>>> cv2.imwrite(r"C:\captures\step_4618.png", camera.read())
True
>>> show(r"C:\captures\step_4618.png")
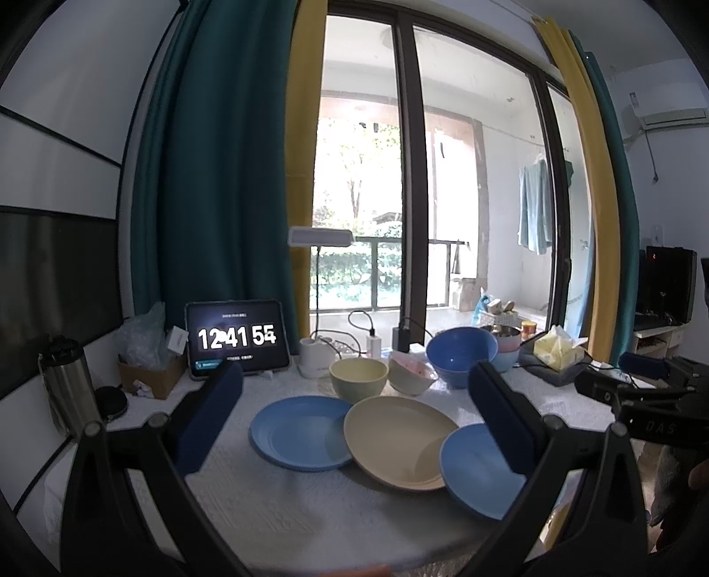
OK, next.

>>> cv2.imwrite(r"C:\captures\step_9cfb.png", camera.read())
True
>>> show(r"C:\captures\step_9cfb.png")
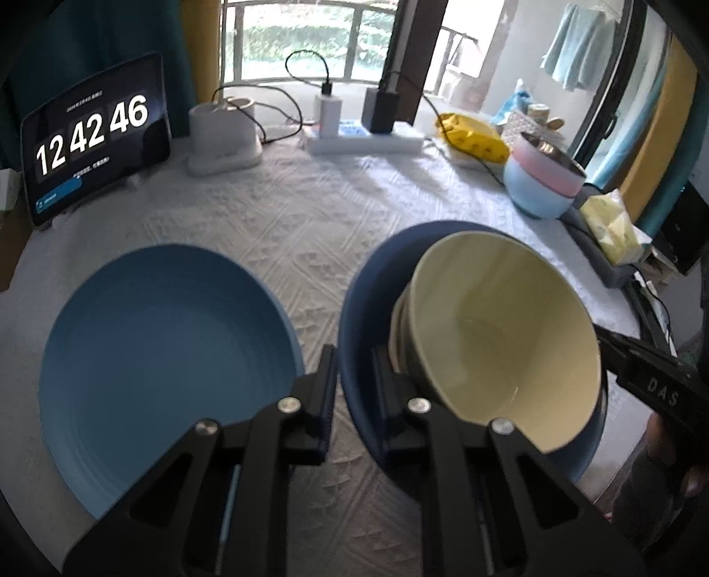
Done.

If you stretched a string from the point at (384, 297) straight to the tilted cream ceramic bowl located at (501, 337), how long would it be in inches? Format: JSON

{"value_in": 3.6}

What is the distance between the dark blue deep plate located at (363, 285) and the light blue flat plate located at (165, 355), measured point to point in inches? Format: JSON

{"value_in": 5.7}

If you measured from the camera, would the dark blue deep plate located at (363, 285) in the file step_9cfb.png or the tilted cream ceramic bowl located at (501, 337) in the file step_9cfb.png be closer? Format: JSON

{"value": "dark blue deep plate"}

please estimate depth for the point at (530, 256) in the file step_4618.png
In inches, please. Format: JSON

{"value_in": 92.0}

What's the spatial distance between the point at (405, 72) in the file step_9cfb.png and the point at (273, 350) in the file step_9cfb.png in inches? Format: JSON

{"value_in": 21.0}

